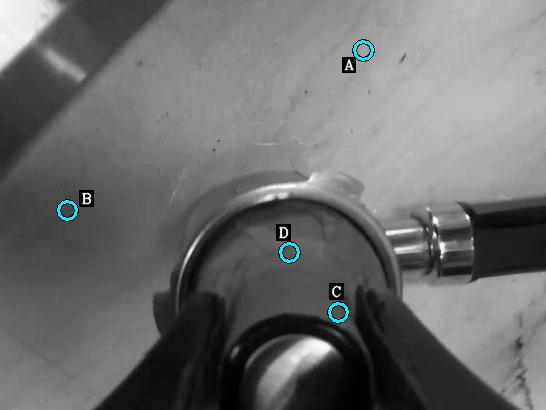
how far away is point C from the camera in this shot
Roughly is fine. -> about 10 cm
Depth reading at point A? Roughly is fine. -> about 20 cm
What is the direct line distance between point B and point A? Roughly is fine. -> about 11 cm
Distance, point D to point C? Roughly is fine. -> about 3 cm
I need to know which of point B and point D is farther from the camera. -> point B
